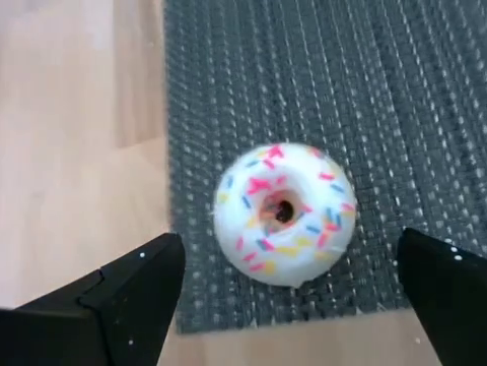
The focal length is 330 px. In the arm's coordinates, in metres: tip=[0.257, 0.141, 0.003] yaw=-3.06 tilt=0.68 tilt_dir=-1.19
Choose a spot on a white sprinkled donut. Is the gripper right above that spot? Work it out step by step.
White sprinkled donut: pixel (285, 212)
Where the gripper would land: (290, 241)
Gap right in the picture ≈ -0.001 m
Gap up in the picture ≈ 0.009 m
Picture right, in the arm's axes = (cos(yaw), sin(yaw)) = (cos(-3.06), sin(-3.06)) = (-0.997, -0.082)
Picture up, in the arm's axes = (-sin(yaw), cos(yaw)) = (0.082, -0.997)
Move = gap right * picture right + gap up * picture up = -0.001 * (-0.997, -0.082) + 0.009 * (0.082, -0.997) = (0.002, -0.009) m
Target = tip + move = (0.257, 0.141) + (0.002, -0.009) = (0.259, 0.132) m
Distance to move = sqrt(0.002^2 + (-0.009)^2) = 0.009 m
Lined up (within 0.02 m)? 0.009 < 0.02, so yes
